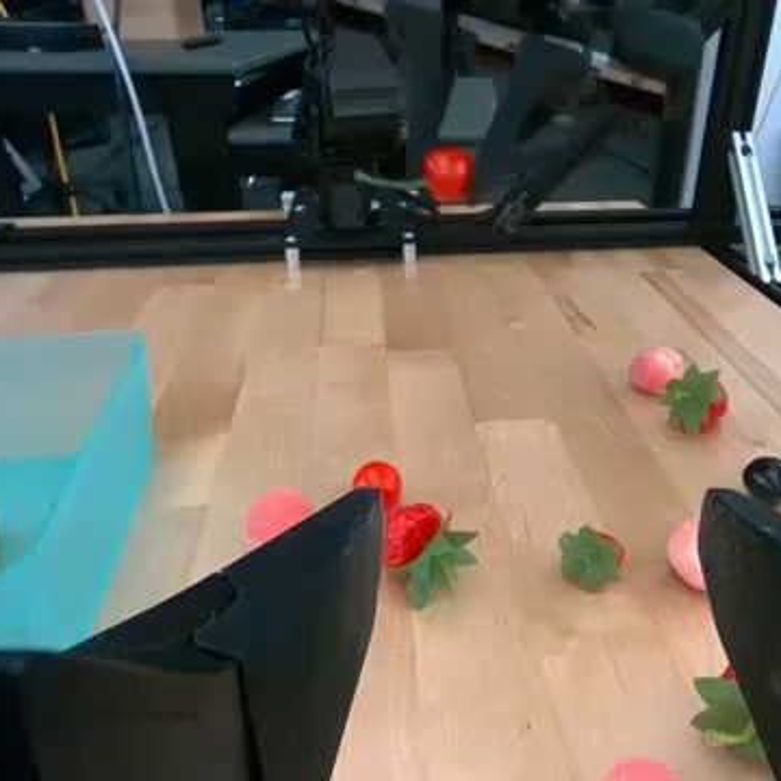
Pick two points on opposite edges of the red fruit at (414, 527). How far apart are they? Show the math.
Physical size ≈ 2.3 cm
Opposite edges: (414, 504), (414, 558)
Apparent size = 558 - 504 = 54 px
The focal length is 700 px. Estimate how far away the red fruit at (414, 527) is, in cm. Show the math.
Depth = focal length · physical size / apparent size = 700 · 2.3 / 54 = 29.8 cm
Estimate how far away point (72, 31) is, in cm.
90.9
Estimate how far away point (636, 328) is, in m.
0.539
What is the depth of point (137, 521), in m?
0.332
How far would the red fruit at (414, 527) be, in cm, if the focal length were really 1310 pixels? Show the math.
Depth = focal length · physical size / apparent size = 1310 · 2.3 / 54 = 55.8 cm
